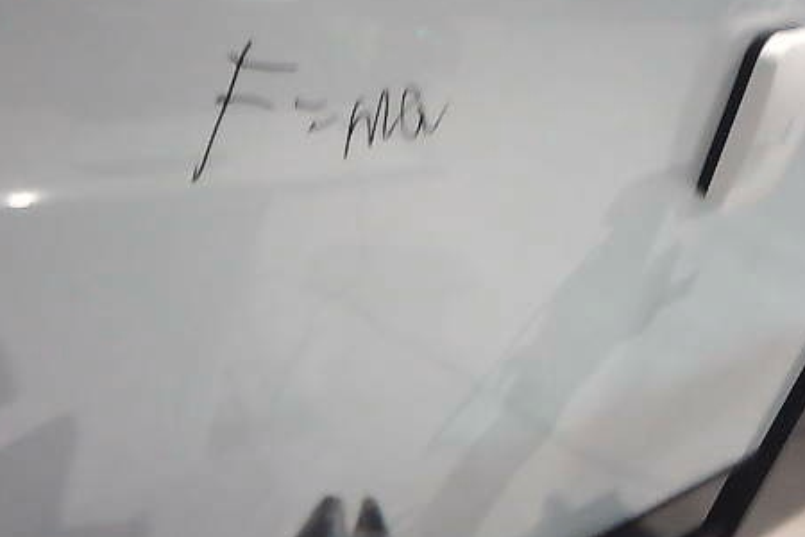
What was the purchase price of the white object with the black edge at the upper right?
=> The price of that object cannot be determined from the photo.
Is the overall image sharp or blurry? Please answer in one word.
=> Blurry
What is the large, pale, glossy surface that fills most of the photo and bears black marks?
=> A whiteboard
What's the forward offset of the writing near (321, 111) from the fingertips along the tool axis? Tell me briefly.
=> 9.7 inches ahead.
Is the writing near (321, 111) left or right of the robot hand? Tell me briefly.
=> Hmm, left.
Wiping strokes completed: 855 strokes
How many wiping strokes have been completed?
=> 855 strokes
